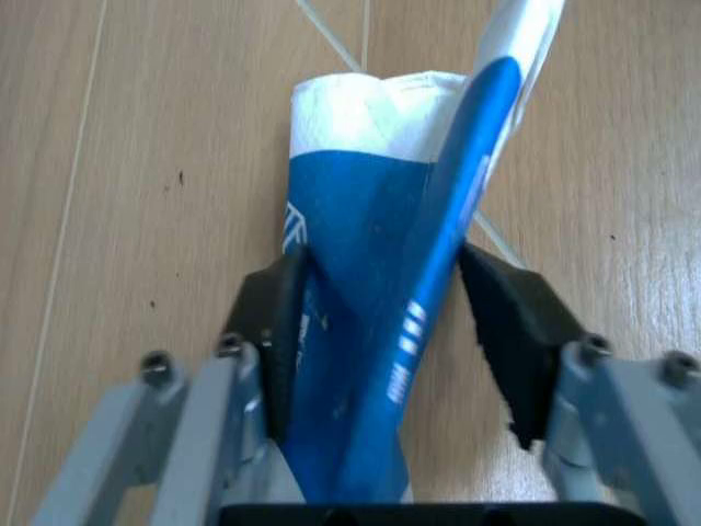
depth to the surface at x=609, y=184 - 14.9 cm.
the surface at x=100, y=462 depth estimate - 6.6 cm.
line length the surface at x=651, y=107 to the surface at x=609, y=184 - 3.3 cm.
